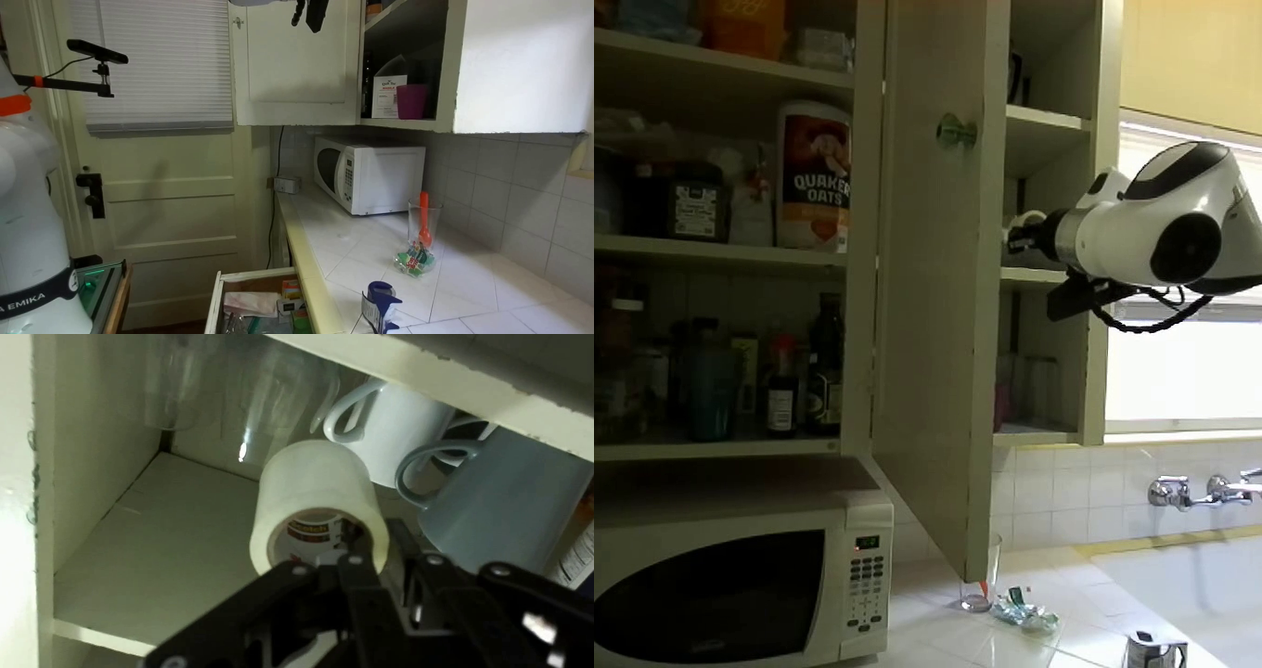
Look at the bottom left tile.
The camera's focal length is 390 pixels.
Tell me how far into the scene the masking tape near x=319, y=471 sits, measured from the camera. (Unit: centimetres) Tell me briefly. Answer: 16.5 centimeters.
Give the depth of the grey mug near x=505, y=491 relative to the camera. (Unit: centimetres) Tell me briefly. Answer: Around 27.0 centimeters.
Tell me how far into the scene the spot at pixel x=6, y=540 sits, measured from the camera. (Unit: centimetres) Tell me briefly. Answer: It's 23.5 centimeters away.
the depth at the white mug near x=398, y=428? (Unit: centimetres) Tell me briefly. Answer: The depth is 32.1 centimeters.
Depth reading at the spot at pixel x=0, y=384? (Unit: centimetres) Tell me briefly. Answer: 18.0 centimeters or so.
